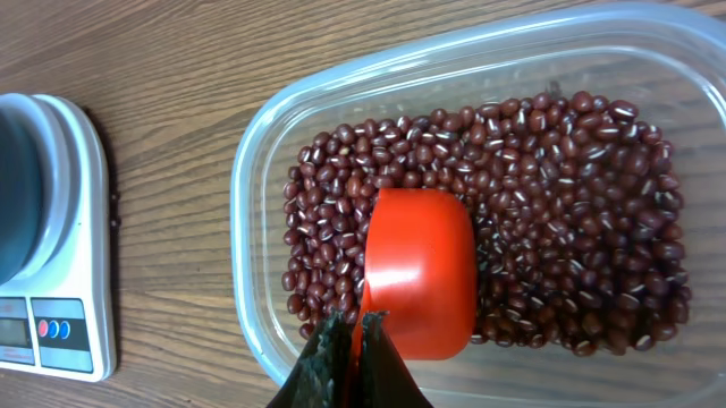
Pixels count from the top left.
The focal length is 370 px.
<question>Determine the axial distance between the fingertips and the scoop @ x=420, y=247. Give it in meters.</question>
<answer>0.029</answer>
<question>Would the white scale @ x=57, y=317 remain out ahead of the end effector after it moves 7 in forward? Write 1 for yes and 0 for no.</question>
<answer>0</answer>
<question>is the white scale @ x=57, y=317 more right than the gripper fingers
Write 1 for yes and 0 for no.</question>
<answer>0</answer>
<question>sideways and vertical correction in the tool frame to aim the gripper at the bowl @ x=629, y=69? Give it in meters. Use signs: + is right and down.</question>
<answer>+0.109, -0.059</answer>
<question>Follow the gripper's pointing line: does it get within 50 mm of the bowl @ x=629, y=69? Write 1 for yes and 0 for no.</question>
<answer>0</answer>
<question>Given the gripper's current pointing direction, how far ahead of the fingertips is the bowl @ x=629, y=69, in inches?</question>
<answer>3.4</answer>
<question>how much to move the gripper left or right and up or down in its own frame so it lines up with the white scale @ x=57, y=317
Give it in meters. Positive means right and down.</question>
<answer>-0.227, +0.120</answer>
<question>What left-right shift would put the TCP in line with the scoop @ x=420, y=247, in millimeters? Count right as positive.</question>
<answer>+19</answer>
